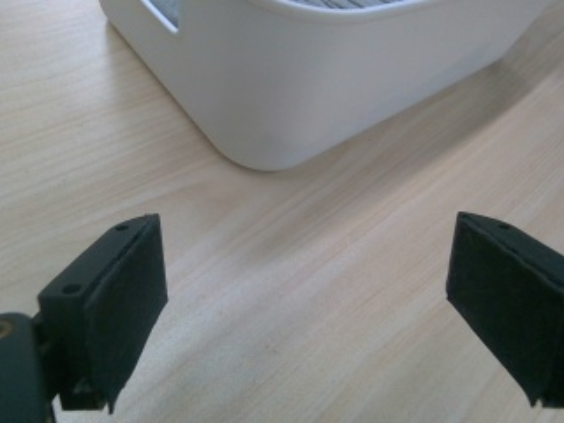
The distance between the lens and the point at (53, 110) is 196 mm.
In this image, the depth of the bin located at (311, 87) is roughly 145 mm.
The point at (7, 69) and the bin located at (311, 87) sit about 176 mm from each other.
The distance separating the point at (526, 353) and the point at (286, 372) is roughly 97 mm.
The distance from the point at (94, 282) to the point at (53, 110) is 169 mm.
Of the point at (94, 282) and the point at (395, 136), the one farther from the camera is the point at (395, 136).
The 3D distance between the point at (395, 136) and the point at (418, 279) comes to 95 mm.
